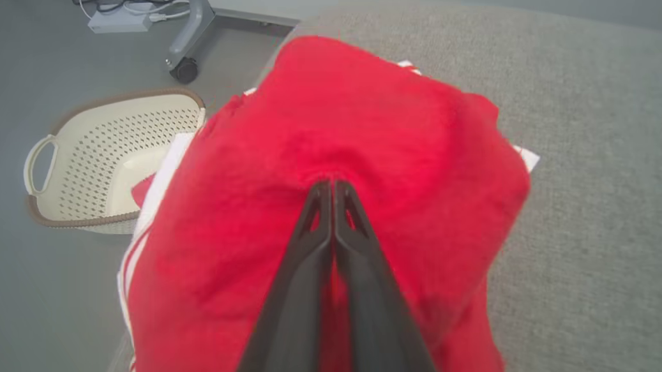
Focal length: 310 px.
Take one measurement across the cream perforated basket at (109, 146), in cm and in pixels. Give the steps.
Actual size ≈ 26.4 cm
Edge pixels: (57, 227), (145, 92)
Size in the image = √((145 − 57)² + (227 − 92)²) = 161 px
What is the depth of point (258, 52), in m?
0.78
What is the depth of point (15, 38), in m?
0.94
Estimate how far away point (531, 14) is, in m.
0.26
